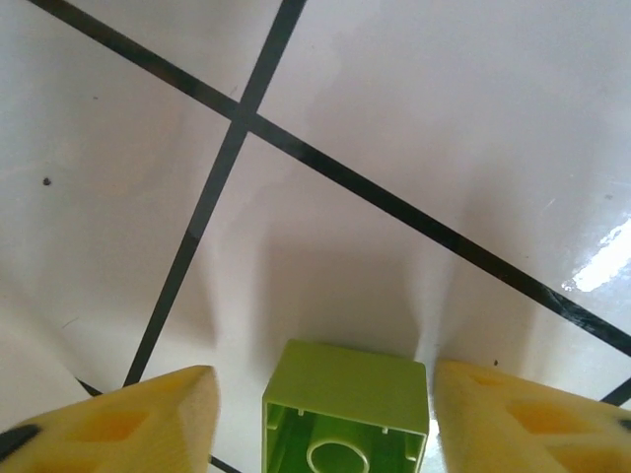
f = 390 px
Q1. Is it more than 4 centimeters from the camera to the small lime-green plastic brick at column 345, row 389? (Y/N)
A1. Y

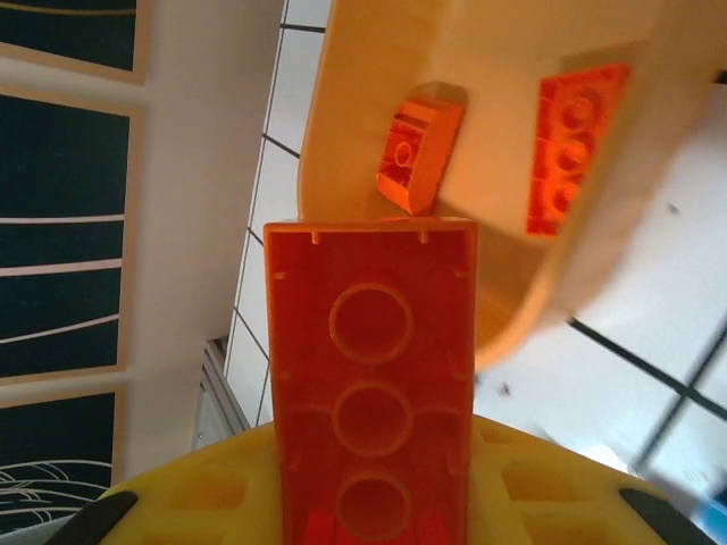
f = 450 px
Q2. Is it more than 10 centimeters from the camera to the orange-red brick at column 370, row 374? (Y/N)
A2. N

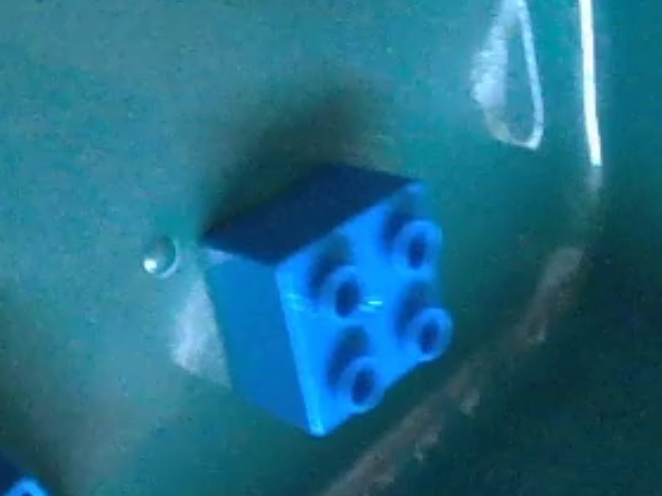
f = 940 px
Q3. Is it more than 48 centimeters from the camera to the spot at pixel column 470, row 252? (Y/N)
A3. N

